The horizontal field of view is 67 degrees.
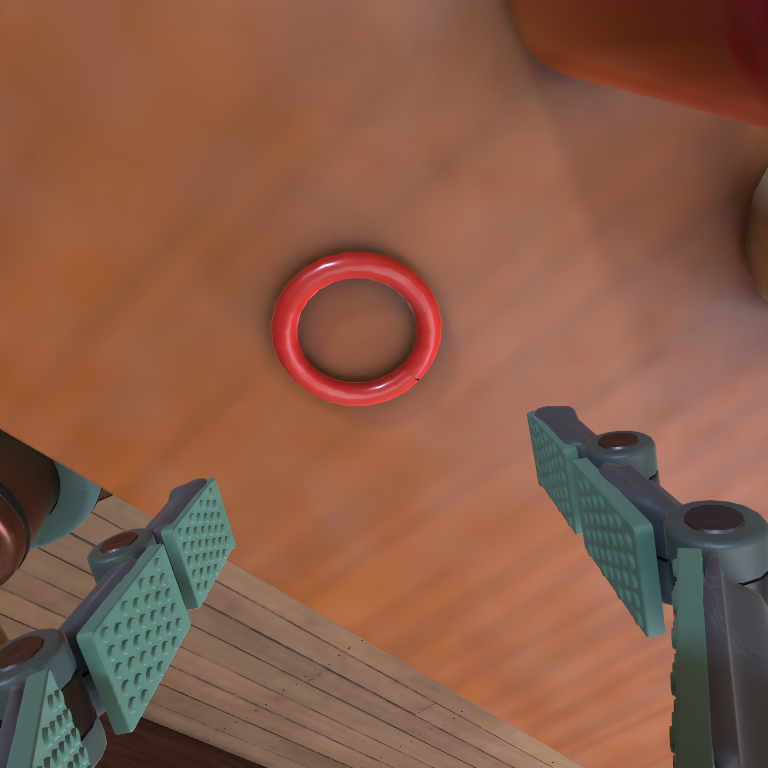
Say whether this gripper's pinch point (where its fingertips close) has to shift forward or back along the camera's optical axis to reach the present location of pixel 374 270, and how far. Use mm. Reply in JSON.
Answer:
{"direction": "forward", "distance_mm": 82}

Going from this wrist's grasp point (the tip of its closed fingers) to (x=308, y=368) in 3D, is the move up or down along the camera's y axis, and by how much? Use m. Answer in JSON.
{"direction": "up", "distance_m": 0.041}

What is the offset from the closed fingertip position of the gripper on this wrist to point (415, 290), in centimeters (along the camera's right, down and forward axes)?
(1.6, -7.5, 8.8)

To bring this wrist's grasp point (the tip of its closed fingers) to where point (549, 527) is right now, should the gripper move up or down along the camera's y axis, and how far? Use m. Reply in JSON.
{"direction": "down", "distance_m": 0.055}

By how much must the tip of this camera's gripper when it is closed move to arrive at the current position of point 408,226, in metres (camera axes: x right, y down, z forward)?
(0.013, -0.102, 0.084)

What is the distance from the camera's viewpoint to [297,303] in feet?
0.84

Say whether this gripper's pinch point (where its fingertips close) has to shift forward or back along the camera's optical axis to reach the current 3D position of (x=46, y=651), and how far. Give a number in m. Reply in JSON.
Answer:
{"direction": "back", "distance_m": 0.061}

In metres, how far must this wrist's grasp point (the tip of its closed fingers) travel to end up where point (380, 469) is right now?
0.16

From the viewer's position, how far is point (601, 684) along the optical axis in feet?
1.51

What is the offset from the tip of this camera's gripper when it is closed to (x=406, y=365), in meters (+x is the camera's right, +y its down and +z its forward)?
(0.013, -0.043, 0.112)

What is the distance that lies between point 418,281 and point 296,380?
2.95 inches

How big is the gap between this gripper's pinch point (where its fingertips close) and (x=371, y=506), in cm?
17.7

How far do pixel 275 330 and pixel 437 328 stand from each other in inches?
2.92

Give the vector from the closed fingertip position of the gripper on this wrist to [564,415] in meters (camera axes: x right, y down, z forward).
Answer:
(0.054, -0.025, -0.003)

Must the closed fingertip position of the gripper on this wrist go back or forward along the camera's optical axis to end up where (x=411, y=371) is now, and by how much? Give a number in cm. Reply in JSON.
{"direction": "forward", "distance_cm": 11.1}

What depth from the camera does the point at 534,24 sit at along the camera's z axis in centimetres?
18.8

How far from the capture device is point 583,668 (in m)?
0.45

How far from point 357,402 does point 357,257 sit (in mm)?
74

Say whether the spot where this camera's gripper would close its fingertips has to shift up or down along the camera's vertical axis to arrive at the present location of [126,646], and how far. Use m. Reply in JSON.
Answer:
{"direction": "down", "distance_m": 0.020}

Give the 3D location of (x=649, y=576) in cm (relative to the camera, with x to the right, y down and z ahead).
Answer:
(4.9, 3.5, 10.6)
